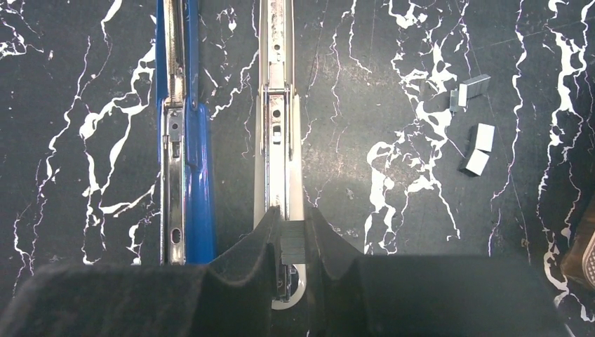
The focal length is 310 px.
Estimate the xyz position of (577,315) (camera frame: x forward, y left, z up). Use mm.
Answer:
(216, -200, -103)

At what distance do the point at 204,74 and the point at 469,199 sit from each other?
8.63 inches

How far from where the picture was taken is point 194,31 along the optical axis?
218 mm

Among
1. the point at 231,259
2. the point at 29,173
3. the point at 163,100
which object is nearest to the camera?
the point at 231,259

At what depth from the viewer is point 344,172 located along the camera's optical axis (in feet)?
0.735

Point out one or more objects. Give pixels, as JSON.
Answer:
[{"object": "short grey staple strip", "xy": [292, 239]}]

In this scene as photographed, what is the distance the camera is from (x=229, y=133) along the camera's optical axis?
22.6cm

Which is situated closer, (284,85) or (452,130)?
(284,85)

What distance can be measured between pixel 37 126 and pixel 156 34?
0.116m

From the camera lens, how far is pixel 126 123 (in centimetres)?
22.6

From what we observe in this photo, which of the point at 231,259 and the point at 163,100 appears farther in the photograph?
the point at 163,100

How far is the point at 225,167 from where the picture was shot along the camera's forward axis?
8.80 inches

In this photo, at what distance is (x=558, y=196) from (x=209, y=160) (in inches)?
10.23

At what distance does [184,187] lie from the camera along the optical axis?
7.68 inches

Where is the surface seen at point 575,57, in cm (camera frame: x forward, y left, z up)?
(23.5, -21.6, 8.8)

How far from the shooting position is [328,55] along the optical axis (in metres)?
0.233

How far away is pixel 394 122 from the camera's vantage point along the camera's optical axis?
22.8 centimetres

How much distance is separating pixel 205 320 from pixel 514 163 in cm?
25.7
